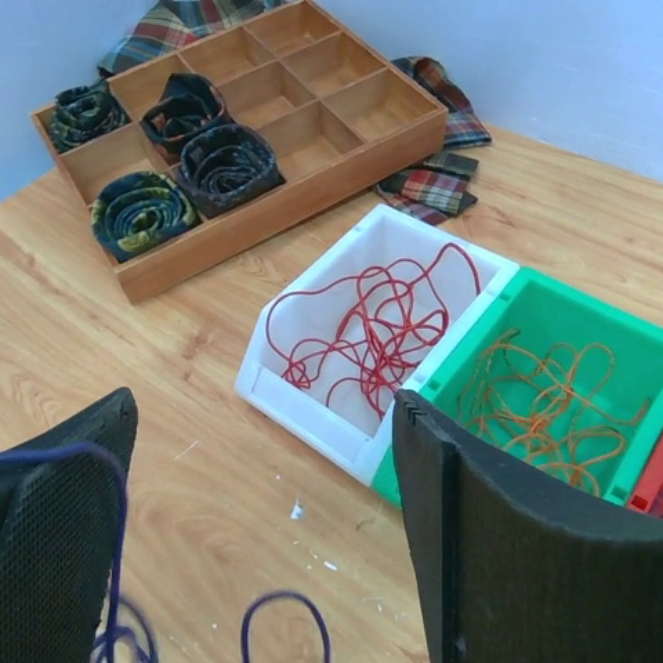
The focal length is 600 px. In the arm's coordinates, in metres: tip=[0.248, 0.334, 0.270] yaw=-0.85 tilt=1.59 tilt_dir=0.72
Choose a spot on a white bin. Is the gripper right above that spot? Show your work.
White bin: at (344, 431)
Spot straight below the gripper: (314, 658)
Error right in the picture: about 0.024 m
Error up in the picture: about 0.120 m
Picture right, in the arm's axes = (cos(yaw), sin(yaw)) = (cos(-0.85), sin(-0.85)) = (0.660, -0.751)
Picture up, in the arm's axes = (-sin(yaw), cos(yaw)) = (0.751, 0.660)
Move = error right * picture right + error up * picture up = 0.024 * (0.660, -0.751) + 0.120 * (0.751, 0.660) = (0.106, 0.061) m
Goal = tip + move = (0.248, 0.334) + (0.106, 0.061) = (0.354, 0.395) m
Length of the move = sqrt(0.106^2 + 0.061^2) = 0.122 m
Lined up (within 0.02 m)? 0.122 >= 0.02, so no
